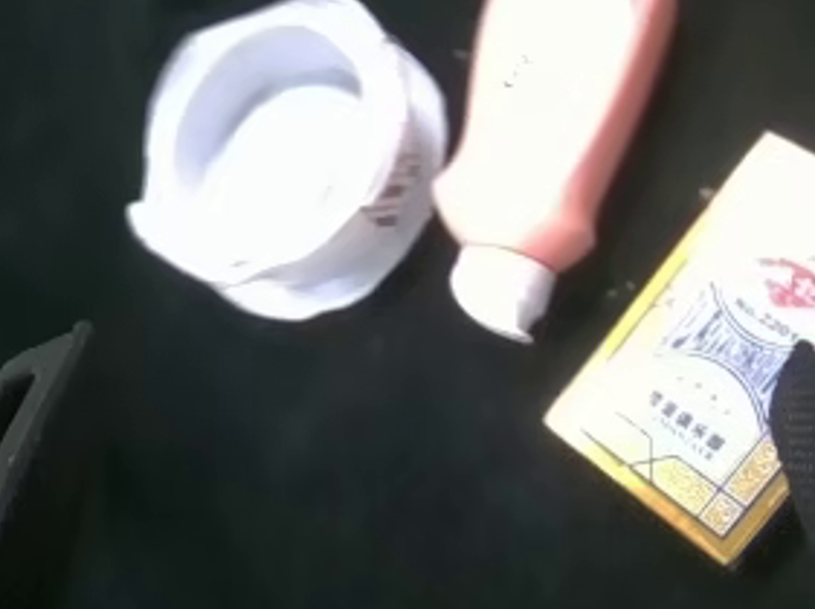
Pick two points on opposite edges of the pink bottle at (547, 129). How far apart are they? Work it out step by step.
Physical span: about 4.6 cm
Opposite edges: (469, 101), (619, 156)
Span in the image = sqrt((619 - 469)^2 + (156 - 101)^2) = 160 px
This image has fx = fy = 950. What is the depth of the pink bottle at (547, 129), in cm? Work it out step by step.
Distance = focal length * physical span / span in the image = 950 * 4.6 / 160 = 27.3 cm
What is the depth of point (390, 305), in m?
0.30
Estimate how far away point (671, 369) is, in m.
0.24
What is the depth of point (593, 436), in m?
0.25
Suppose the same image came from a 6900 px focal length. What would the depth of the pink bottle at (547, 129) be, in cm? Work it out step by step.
Distance = focal length * physical span / span in the image = 6900 * 4.6 / 160 = 198.4 cm
